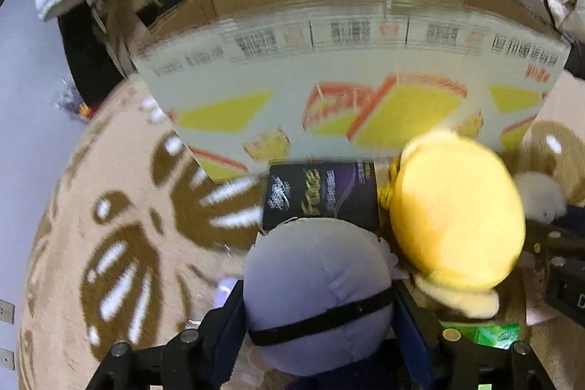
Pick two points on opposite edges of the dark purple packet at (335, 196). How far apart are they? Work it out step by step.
Real size ≈ 6.3 cm
Opposite edges: (262, 197), (377, 196)
Apparent size = √((377 − 262)² + (197 − 196)²) = 115 px
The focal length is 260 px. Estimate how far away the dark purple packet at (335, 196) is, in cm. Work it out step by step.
Depth = focal length × real size / apparent size = 260 × 6.3 / 115 = 14.2 cm
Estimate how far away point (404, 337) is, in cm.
8.6
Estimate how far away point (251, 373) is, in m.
0.124
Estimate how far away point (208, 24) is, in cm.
7.1
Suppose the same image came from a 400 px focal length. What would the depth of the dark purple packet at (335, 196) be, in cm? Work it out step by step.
Depth = focal length × real size / apparent size = 400 × 6.3 / 115 = 21.9 cm
